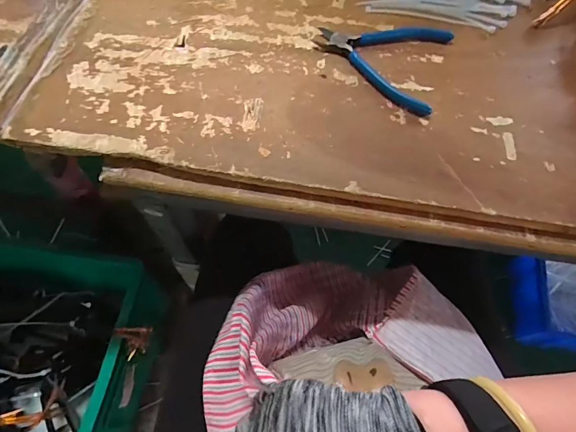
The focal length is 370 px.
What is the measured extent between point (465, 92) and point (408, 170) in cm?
11.7

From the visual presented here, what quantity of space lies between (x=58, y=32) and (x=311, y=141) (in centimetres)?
30.0

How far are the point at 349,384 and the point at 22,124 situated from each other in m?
0.38

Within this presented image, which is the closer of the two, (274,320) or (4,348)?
(274,320)

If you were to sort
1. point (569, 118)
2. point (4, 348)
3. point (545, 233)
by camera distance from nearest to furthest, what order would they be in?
point (545, 233) → point (569, 118) → point (4, 348)

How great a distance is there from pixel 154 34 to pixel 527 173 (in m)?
0.41

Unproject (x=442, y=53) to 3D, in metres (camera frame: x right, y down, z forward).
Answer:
(0.171, -0.180, 0.411)

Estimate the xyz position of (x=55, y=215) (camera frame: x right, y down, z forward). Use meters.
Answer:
(-0.644, -0.001, 1.027)

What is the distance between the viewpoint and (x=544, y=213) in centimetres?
32.0

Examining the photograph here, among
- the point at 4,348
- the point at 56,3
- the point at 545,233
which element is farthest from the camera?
the point at 4,348

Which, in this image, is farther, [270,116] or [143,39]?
[143,39]

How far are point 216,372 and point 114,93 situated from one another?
0.30 metres

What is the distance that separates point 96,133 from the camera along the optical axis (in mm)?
348

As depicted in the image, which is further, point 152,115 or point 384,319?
point 384,319

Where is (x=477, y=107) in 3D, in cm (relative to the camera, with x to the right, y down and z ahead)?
(19.1, -10.9, 37.2)

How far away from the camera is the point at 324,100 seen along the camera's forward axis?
1.215 feet

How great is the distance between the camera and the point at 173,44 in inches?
15.86

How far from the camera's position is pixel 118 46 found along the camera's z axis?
0.40m

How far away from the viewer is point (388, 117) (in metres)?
0.37

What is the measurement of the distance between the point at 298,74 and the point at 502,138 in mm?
211

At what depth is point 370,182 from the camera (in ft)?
1.09

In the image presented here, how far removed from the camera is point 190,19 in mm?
423

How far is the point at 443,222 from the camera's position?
0.33 metres
